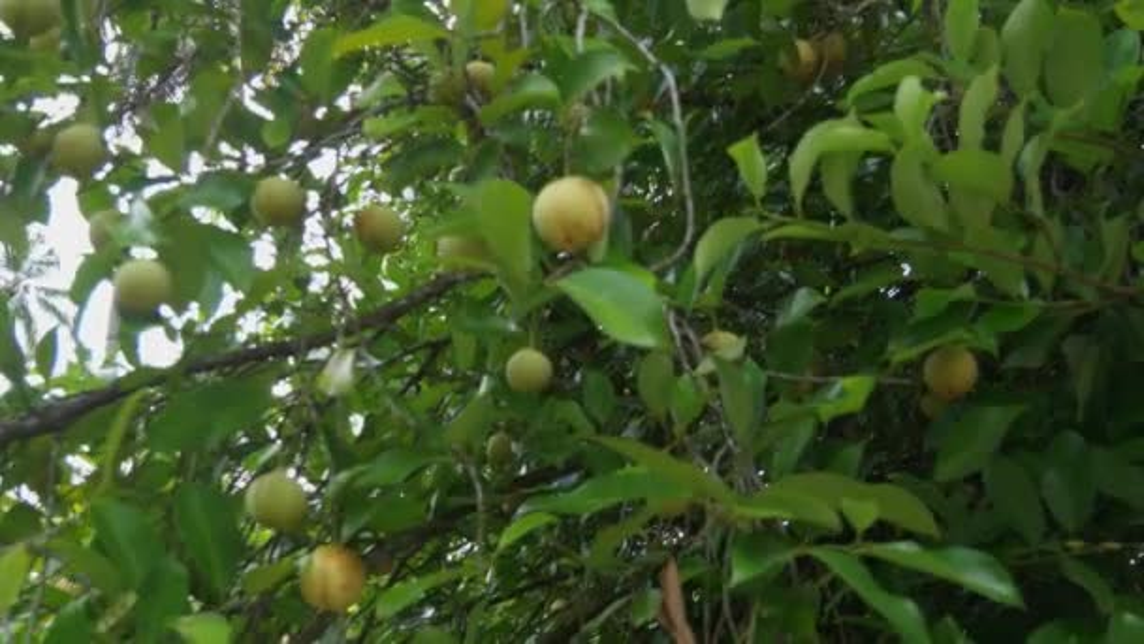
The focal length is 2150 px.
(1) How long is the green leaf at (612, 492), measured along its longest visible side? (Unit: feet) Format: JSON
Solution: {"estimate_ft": 0.4}
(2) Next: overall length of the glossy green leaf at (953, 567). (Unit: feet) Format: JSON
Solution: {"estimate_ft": 0.4}
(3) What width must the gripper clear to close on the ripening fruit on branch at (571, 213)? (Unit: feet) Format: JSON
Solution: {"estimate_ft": 0.2}
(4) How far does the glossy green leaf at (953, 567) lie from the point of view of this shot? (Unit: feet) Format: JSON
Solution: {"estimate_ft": 4.7}
